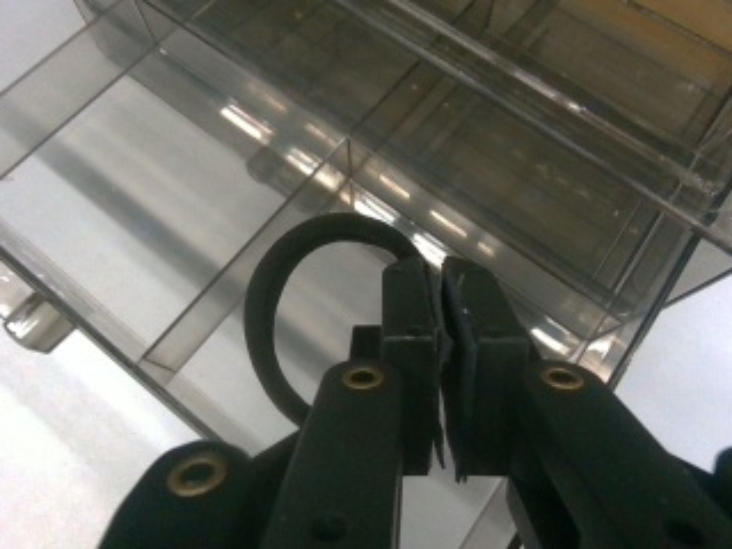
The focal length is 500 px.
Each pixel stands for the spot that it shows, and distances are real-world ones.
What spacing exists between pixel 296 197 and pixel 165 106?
0.076 m

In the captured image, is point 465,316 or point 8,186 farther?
point 8,186

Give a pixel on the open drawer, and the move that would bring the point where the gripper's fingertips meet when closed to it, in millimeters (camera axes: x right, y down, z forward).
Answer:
[126,229], offset (-108, -24, 88)

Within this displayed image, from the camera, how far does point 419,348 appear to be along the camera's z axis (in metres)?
0.078

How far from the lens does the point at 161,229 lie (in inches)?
7.90

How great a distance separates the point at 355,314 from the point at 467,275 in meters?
0.094

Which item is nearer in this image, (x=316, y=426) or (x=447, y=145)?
(x=316, y=426)

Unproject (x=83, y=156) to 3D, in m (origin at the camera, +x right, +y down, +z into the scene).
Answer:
(-0.119, -0.050, 0.212)

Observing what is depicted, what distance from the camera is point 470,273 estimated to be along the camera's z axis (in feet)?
0.336

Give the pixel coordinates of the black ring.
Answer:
(277,309)

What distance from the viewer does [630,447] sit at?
57 millimetres

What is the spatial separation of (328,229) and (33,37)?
21.3cm

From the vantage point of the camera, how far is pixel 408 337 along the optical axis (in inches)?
3.08

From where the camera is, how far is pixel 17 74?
22.7 cm

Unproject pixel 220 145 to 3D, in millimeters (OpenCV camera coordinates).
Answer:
(-62, -56, 217)

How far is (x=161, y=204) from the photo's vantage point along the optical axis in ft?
0.672

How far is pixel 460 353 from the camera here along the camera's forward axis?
80 millimetres

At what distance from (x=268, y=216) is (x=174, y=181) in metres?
0.043

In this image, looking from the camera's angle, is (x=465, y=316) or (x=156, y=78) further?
(x=156, y=78)
